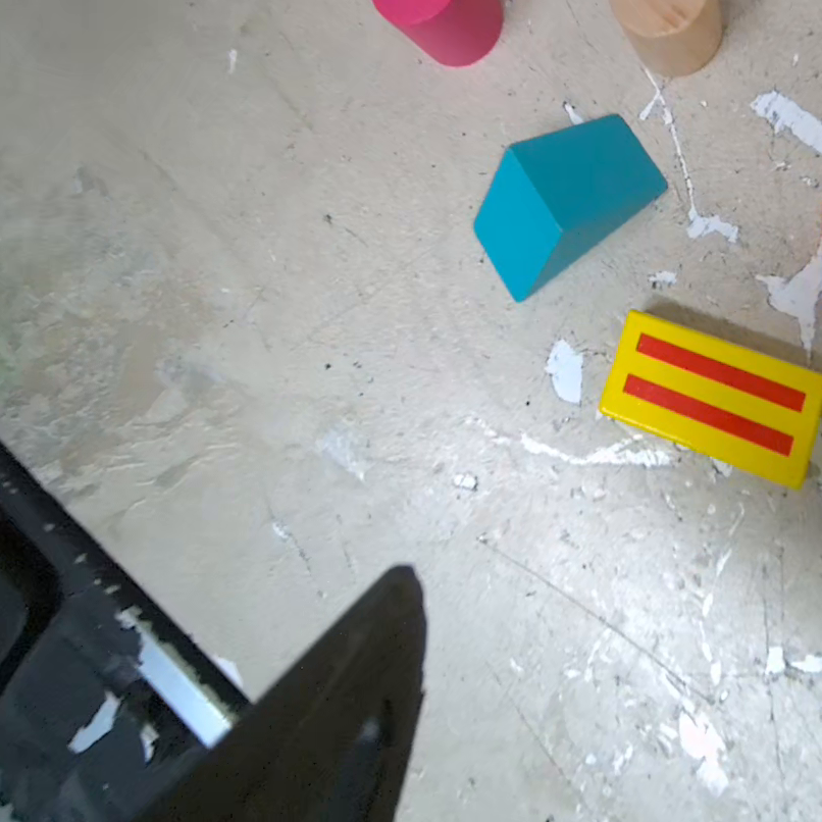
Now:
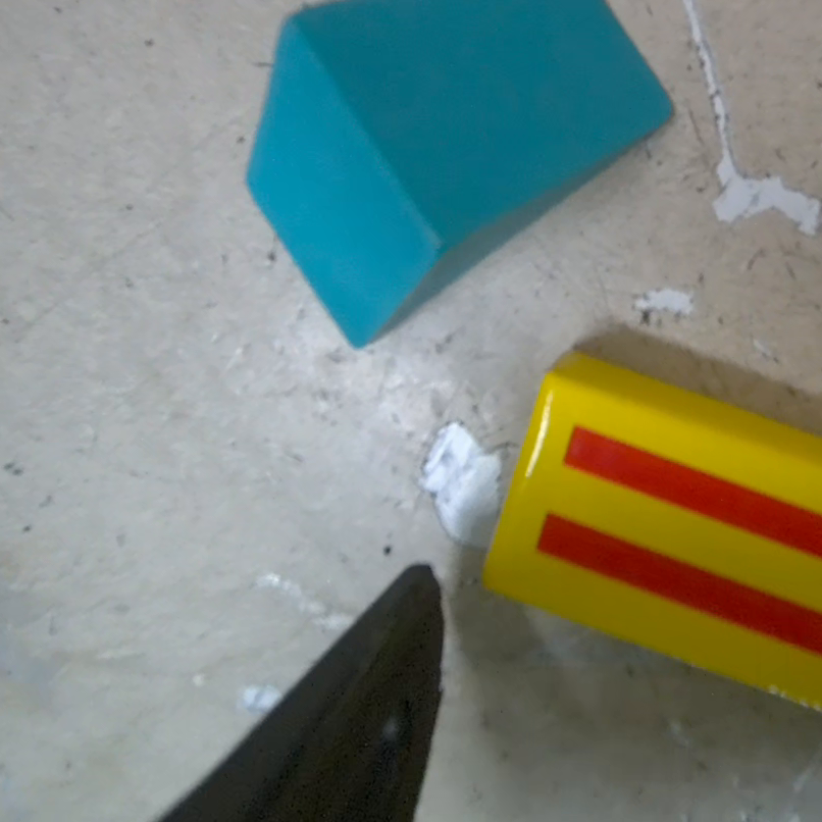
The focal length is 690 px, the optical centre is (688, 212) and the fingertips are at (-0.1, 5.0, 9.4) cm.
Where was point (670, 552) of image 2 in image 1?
[686, 393]
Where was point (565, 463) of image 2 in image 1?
[636, 350]
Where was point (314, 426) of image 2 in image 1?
[496, 342]
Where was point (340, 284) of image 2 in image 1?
[512, 270]
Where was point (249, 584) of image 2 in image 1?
[461, 421]
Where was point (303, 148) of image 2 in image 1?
[506, 202]
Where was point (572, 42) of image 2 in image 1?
[620, 156]
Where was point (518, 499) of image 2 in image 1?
[614, 366]
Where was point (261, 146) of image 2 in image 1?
[484, 206]
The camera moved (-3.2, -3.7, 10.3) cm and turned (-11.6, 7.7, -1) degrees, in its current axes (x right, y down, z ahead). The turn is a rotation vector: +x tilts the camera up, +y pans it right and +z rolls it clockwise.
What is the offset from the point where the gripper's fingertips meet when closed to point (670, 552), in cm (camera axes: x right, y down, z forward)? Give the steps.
Match in image 1: (686, 393)
Lens distortion: small
With the camera's turn undone = (686, 393) rotated by (11.6, -7.7, 1) degrees = (592, 249)
Shift in y = 249 - 552 = -303 px
Pixels from centre = 249 - 212 = 37 px
Depth = (focal length * move down - pixels from centre * move ahead) / shift = (690 * (-3.7) - 37 * 10.3) / (-303) = (-2553 - 381.1) / (-303) = -2934.1 / (-303) = 9.7 cm
Right of the camera ~ -0.3 cm
Down from the camera ~ 4.5 cm
Offset = (right, down, depth) - fingertips = (-0.3, 4.5, 9.7) - (-0.1, 5.0, 9.4) = (-0.2, -0.5, 0.3) cm
Between the fingers? yes
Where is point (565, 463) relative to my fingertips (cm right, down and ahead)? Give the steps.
Match in image 1: (636, 350)
Lens distortion: small
With the camera's turn undone = (636, 350) rotated by (11.6, -7.7, 1) degrees = (542, 208)
Shift in y = 208 - 463 = -255 px
Pixels from centre = 208 - 212 = -4 px
Depth = (focal length * move down - pixels from centre * move ahead) / shift = (690 * (-3.7) - (-4) * 10.3) / (-255) = (-2553 - (-41.2)) / (-255) = -2511.8 / (-255) = 9.9 cm
Right of the camera ~ -1.8 cm
Down from the camera ~ 3.3 cm
Offset = (right, down, depth) - fingertips = (-1.8, 3.3, 9.9) - (-0.1, 5.0, 9.4) = (-1.7, -1.7, 0.5) cm
Between the fingers? maybe
